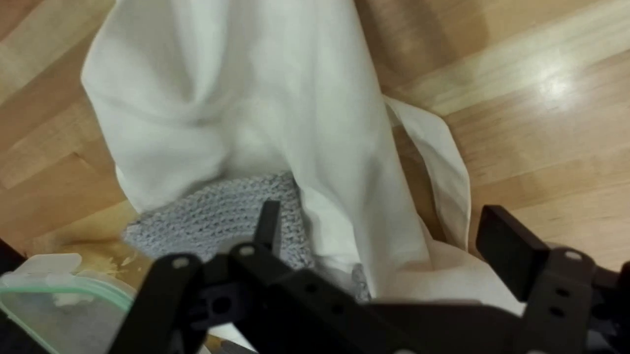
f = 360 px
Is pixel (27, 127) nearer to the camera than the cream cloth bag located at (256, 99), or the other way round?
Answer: cream cloth bag located at (256, 99)
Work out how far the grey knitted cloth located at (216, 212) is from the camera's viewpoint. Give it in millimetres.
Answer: 233
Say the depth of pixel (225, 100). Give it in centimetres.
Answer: 21.3
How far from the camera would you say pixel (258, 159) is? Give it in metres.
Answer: 0.236
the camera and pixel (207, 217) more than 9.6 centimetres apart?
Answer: Yes
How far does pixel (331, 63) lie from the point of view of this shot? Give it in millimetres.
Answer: 173
